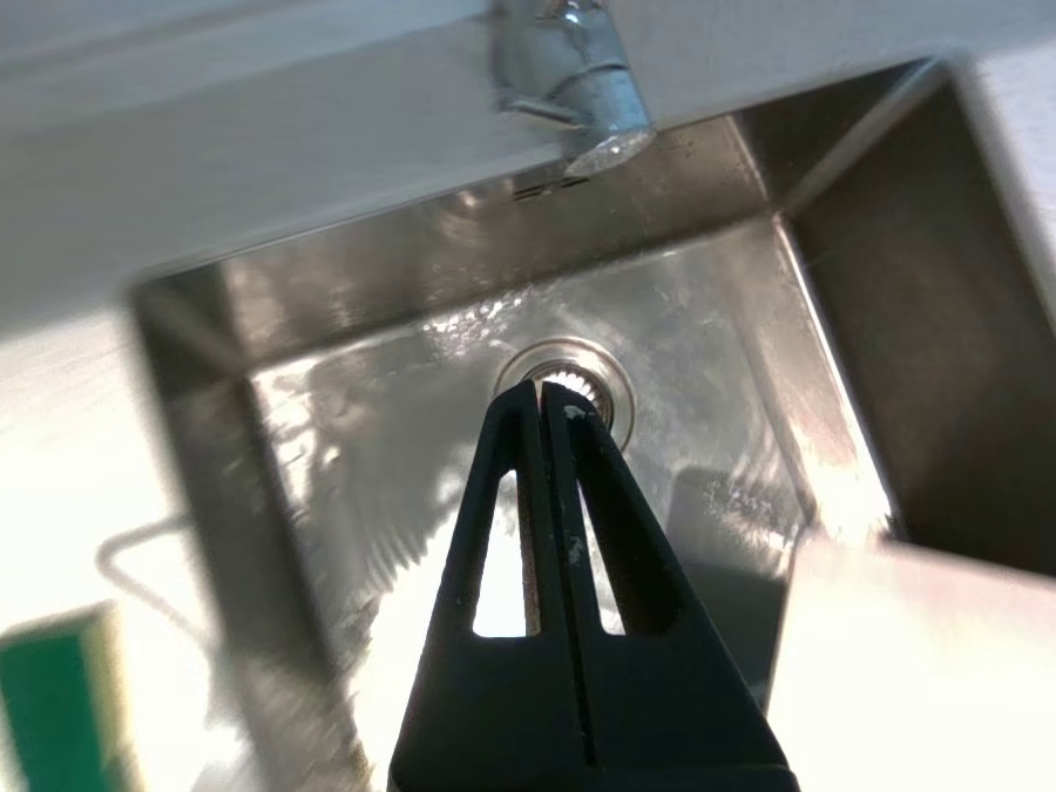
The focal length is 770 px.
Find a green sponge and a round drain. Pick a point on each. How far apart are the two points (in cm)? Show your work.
Green sponge: pixel (52, 664), depth ≈ 35.3 cm
Round drain: pixel (568, 361), depth ≈ 65.1 cm
Gap across the image ≈ 32.2 cm
Depth gap = 65.1 - 35.3 = 29.8 cm
Total distance = √(gap across the image² + depth gap²) = √(32.2² + 29.8²) = 43.9 cm
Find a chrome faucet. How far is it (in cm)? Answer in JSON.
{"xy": [563, 72], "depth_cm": 35.0}
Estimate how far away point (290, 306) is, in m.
0.521
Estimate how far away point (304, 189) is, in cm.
41.4
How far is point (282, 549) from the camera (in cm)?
56.9
